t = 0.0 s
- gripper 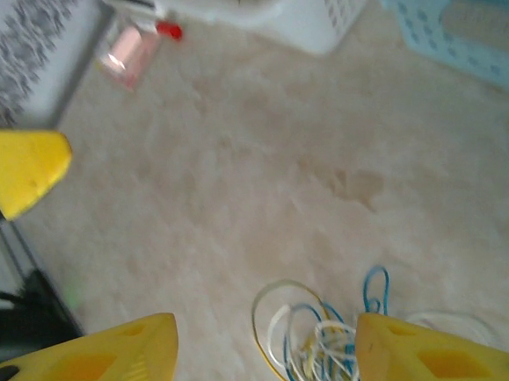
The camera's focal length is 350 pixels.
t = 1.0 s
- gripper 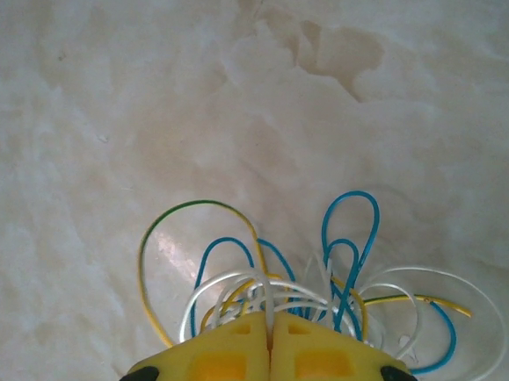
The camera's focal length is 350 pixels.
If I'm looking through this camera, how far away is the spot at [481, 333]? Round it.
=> 13 cm.
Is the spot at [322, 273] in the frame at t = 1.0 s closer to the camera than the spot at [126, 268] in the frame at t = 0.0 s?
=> Yep.
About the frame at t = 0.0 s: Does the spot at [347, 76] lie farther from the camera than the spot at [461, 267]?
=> Yep.
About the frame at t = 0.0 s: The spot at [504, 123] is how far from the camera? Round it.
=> 21 cm.
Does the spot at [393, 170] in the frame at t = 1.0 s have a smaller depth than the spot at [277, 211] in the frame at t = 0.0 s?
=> Yep.
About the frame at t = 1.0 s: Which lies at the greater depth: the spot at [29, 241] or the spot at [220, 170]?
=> The spot at [29, 241].
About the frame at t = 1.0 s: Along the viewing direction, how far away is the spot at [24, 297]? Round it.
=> 20 cm.
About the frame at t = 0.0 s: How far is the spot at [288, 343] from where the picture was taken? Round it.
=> 25 cm.
